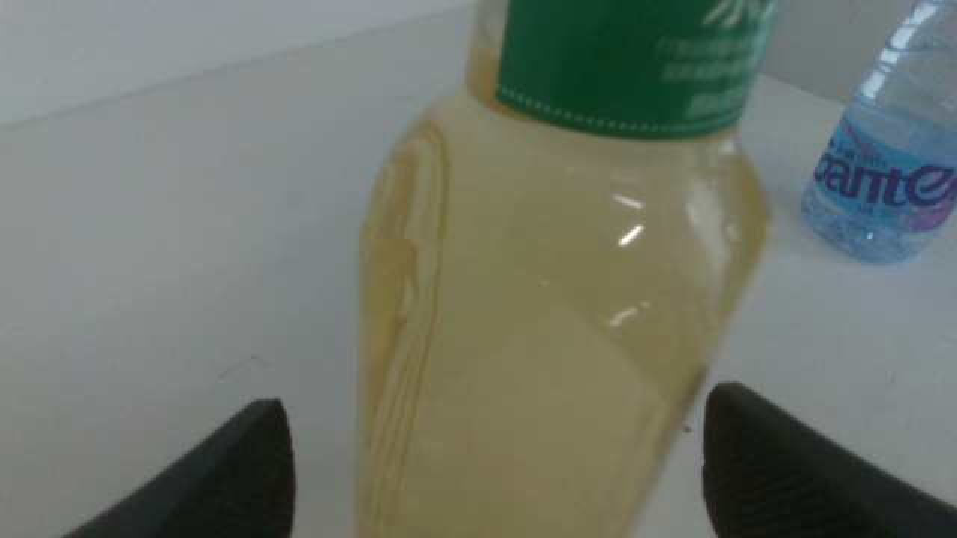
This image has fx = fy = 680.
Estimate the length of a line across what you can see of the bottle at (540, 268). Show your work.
True size ≈ 19.1 cm
Edge pixels: (360, 265), (750, 272)
Size in the image = √((750 - 360)² + (272 - 265)²) = 390 px
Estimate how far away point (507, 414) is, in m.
0.248
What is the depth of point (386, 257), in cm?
31.3
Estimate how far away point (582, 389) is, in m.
0.263
